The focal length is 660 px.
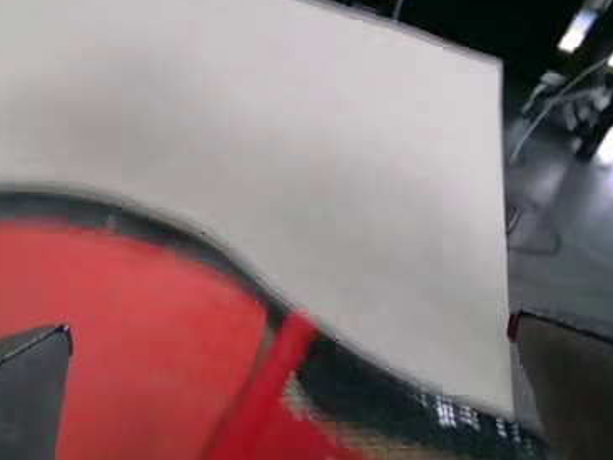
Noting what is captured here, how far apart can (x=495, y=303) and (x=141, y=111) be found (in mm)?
212

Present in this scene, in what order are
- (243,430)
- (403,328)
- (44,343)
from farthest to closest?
1. (403,328)
2. (243,430)
3. (44,343)

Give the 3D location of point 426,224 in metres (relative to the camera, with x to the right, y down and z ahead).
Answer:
(0.062, -0.002, 0.355)

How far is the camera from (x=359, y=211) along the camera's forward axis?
347 millimetres

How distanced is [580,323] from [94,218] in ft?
0.672

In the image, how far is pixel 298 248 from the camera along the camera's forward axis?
12.00 inches

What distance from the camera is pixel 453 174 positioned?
41.2cm

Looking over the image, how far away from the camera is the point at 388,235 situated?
0.337m

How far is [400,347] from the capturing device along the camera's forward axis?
0.272 meters

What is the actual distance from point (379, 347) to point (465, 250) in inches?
3.94

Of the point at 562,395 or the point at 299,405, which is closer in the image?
the point at 562,395

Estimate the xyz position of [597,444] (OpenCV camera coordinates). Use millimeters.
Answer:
(36, 27, 84)

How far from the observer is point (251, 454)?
0.192 m

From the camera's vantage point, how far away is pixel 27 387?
0.079 meters

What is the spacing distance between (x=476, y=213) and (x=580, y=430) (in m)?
0.301

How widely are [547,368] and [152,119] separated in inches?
11.78

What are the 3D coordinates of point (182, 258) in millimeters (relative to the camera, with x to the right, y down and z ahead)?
(-49, 11, 252)

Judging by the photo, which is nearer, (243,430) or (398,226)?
(243,430)

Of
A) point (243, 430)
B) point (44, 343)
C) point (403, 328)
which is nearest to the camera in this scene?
point (44, 343)

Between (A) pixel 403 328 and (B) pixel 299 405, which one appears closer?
(B) pixel 299 405

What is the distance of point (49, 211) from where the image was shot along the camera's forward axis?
0.817 feet

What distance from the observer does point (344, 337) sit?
0.877 ft

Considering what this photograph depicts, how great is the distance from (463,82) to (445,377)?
13.53 inches
